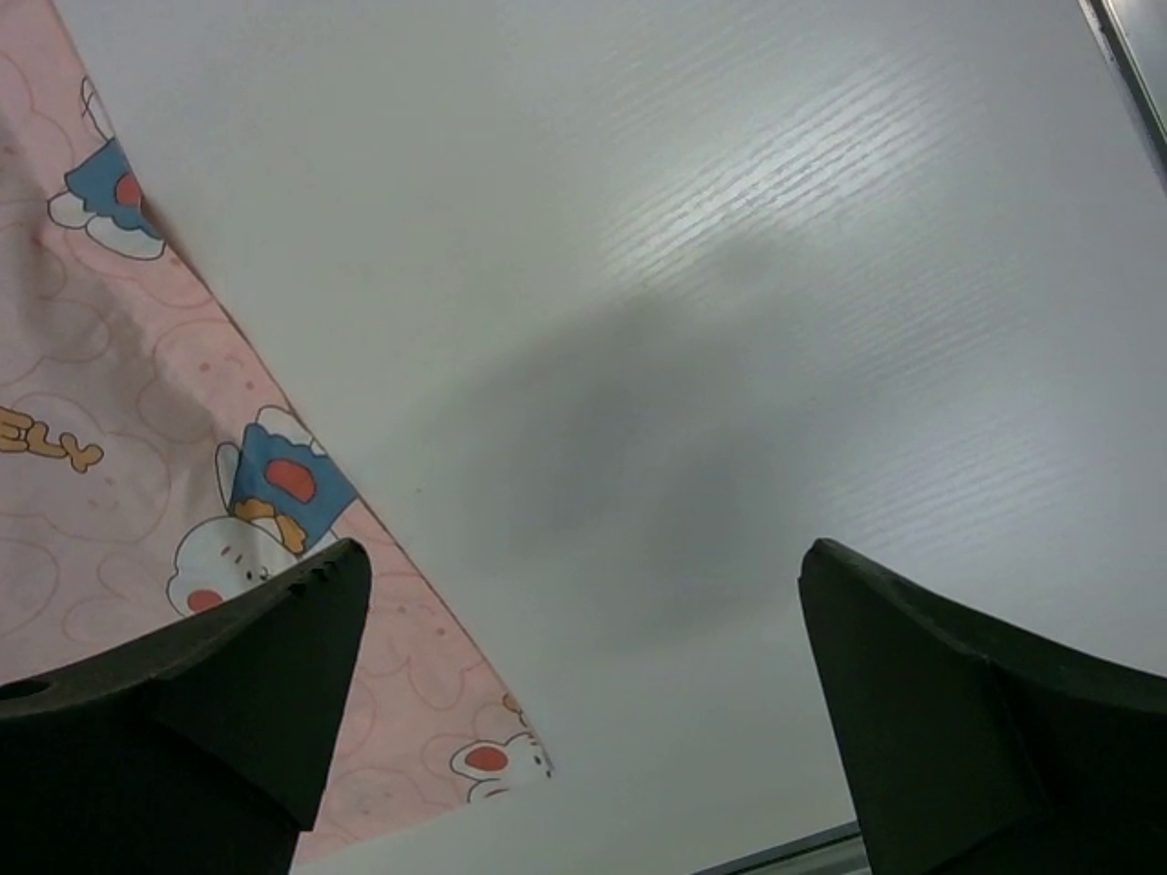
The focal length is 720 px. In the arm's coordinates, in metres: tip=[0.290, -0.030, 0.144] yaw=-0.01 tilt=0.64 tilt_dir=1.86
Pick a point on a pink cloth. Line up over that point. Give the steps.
Pink cloth: pixel (139, 405)
Going straight down, the gripper lands at: (663, 401)
Offset right in the picture ≈ -0.230 m
Offset up in the picture ≈ -0.002 m
Picture right, in the arm's axes = (cos(yaw), sin(yaw)) = (cos(-0.01), sin(-0.01)) = (1.000, -0.010)
Picture up, in the arm's axes = (-sin(yaw), cos(yaw)) = (0.010, 1.000)
Move = offset right · picture right + offset up · picture up = -0.230 · (1.000, -0.010) + (-0.002) · (0.010, 1.000) = (-0.230, 0.000) m
Target = tip + move = (0.290, -0.030) + (-0.230, 0.000) = (0.060, -0.030) m
Distance to move = √((-0.230)² + 0.000²) = 0.230 m
Lined up already (within 0.02 m)? 0.230 ≥ 0.02, so no
